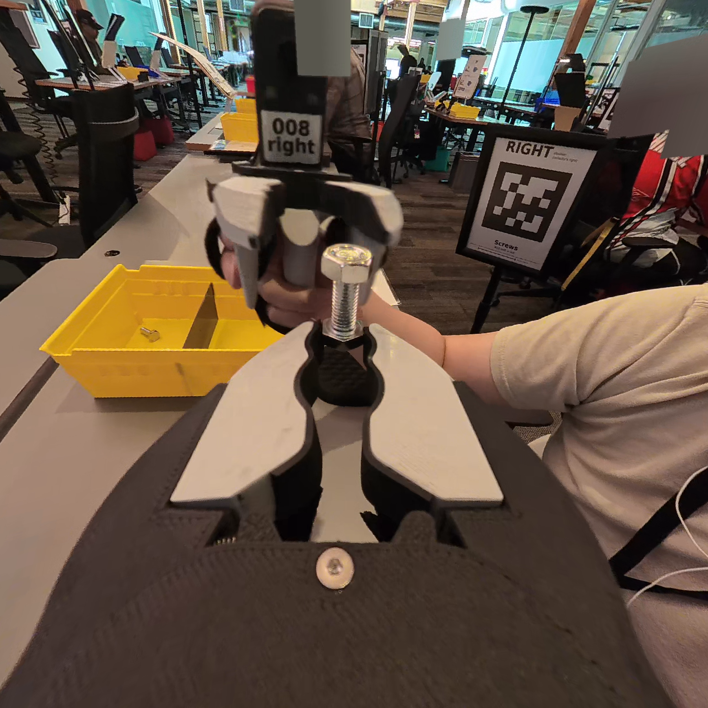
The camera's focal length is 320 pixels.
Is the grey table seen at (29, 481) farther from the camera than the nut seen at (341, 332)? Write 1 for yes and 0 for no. 1
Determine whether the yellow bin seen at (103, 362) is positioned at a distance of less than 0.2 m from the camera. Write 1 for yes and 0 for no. 0
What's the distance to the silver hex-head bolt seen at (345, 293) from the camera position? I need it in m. 0.111 m or so.
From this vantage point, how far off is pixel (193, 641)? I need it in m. 0.043 m.
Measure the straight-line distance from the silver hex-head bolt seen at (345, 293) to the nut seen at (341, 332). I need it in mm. 17 mm or so.
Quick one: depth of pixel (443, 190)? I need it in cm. Somewhere near 400.4 cm.
